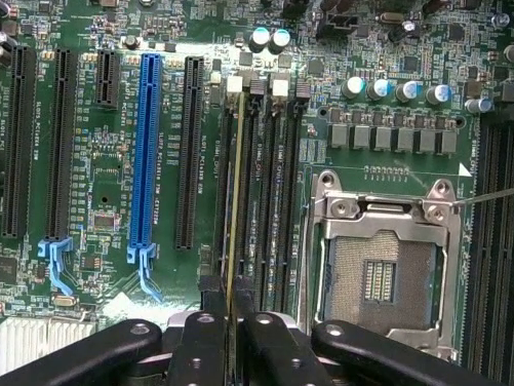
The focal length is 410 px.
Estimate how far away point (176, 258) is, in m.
0.198
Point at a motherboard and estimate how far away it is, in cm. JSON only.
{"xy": [186, 133], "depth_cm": 19.1}
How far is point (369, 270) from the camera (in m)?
0.195
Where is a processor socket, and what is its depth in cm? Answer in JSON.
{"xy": [384, 255], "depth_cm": 19.4}
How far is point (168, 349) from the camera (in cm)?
9.9
